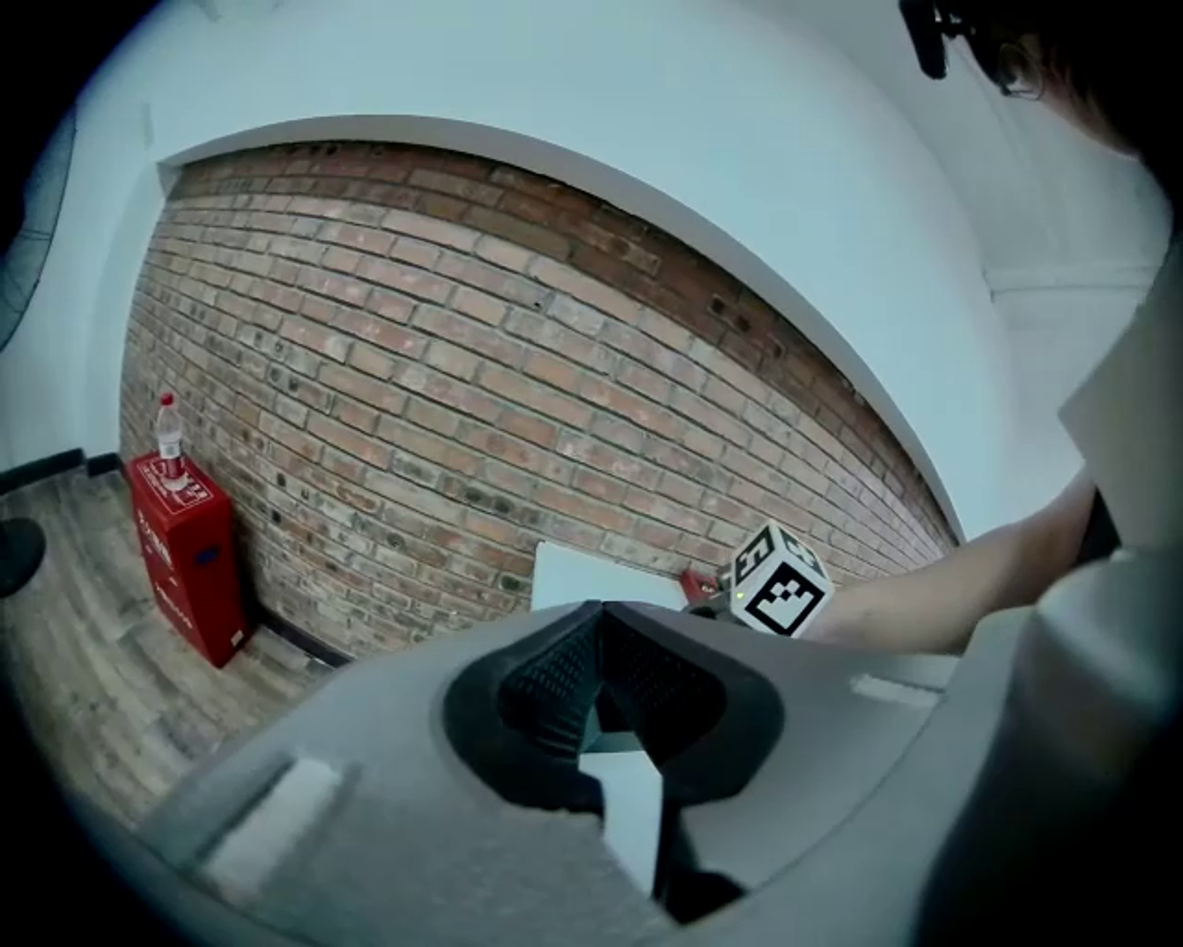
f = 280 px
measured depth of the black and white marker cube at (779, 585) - 18.7 cm.
